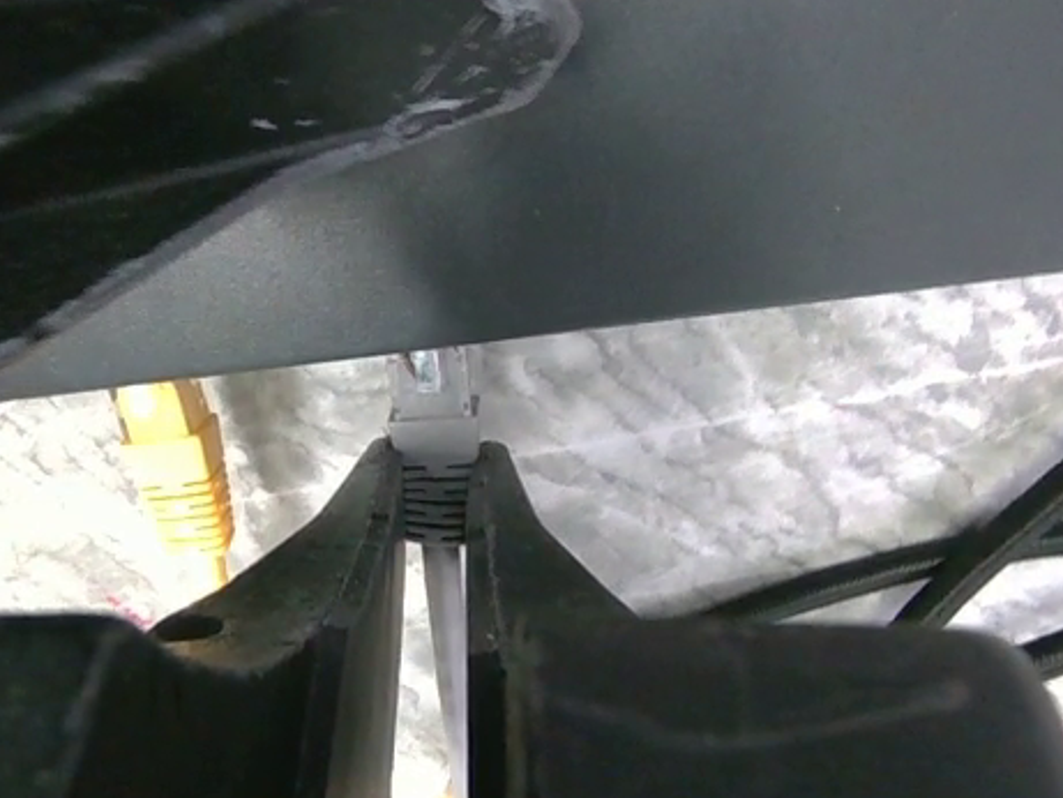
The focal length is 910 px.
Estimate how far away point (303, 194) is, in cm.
11.6
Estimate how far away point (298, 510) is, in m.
0.17
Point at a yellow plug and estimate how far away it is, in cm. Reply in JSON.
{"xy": [171, 432], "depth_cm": 13.7}
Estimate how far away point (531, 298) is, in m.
0.12
